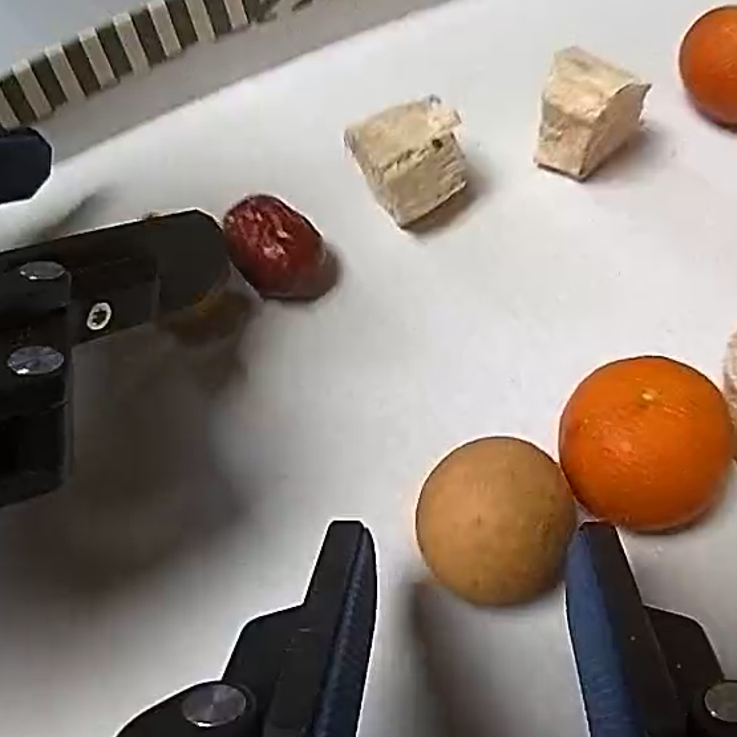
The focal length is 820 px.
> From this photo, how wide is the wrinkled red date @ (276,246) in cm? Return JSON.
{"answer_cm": 1.8}
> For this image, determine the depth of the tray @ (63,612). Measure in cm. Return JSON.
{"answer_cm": 14.3}
